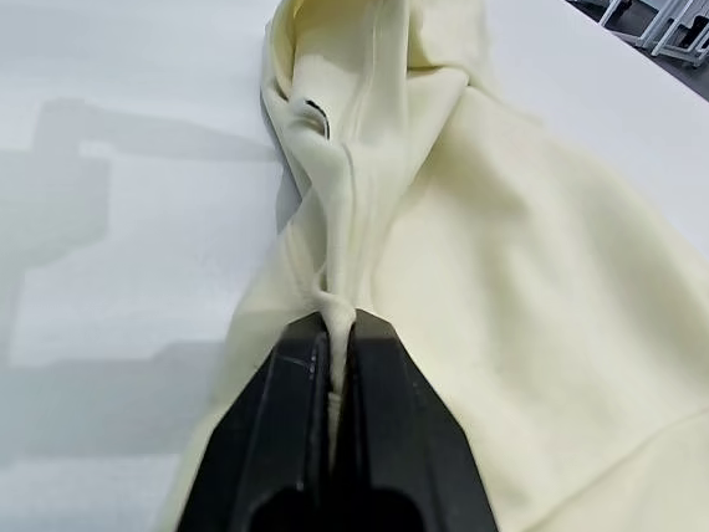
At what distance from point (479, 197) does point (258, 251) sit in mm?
89

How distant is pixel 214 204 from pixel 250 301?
0.04m

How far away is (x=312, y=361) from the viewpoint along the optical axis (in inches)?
2.68

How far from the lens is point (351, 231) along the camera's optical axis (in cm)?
10.9

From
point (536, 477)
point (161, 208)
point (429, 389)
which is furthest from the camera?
point (161, 208)

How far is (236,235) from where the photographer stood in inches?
4.83

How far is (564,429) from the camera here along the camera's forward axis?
97 millimetres

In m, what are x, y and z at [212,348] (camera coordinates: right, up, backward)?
(-0.038, -0.022, -0.098)

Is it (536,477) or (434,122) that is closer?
(536,477)

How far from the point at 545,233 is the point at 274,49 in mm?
148

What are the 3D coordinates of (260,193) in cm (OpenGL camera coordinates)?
(-3.4, 2.6, -13.7)

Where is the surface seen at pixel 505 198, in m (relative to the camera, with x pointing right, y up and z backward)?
(0.058, 0.026, -0.151)

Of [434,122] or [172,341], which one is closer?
[172,341]

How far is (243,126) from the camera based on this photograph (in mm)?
162

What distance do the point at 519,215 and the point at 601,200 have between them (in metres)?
0.04

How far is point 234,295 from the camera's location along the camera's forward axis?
0.352ft

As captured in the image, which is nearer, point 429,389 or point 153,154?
point 429,389

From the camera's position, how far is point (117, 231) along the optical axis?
0.384 feet

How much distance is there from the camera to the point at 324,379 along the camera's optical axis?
0.07m

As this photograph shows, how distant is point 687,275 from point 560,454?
0.10 m

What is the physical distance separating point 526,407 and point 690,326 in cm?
7.9

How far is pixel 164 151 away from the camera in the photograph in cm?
14.5

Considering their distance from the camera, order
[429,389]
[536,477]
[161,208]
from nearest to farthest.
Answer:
[429,389] → [536,477] → [161,208]
